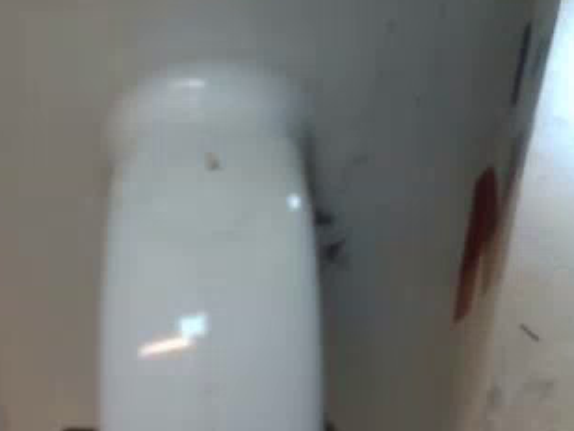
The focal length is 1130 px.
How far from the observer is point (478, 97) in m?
0.13

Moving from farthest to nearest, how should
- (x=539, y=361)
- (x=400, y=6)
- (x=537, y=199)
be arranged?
(x=537, y=199)
(x=539, y=361)
(x=400, y=6)

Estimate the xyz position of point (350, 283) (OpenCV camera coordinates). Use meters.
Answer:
(0.007, 0.008, 0.131)

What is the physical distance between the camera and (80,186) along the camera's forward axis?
0.11 meters

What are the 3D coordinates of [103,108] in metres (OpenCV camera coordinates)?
(-0.017, -0.010, 0.107)

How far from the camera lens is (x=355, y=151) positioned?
11.9 centimetres

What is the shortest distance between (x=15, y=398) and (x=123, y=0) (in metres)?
0.06

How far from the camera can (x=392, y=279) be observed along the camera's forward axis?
13.6cm

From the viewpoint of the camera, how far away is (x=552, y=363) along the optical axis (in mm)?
330

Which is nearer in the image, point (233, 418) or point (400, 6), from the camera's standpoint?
point (233, 418)

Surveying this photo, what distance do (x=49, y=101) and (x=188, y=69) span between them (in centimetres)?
1.4

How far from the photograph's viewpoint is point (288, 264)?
0.09 meters

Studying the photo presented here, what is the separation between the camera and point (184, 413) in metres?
0.08

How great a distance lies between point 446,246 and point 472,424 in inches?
7.14

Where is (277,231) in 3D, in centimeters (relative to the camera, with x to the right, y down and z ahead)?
(-0.1, 0.1, 9.3)

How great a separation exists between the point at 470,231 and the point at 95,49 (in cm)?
5.9

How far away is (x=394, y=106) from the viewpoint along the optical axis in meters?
0.12

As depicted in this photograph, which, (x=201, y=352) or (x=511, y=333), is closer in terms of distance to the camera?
(x=201, y=352)

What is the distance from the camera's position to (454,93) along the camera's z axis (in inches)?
4.91

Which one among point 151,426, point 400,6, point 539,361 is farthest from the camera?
point 539,361

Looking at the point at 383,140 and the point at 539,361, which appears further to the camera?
the point at 539,361

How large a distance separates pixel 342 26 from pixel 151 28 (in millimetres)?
19
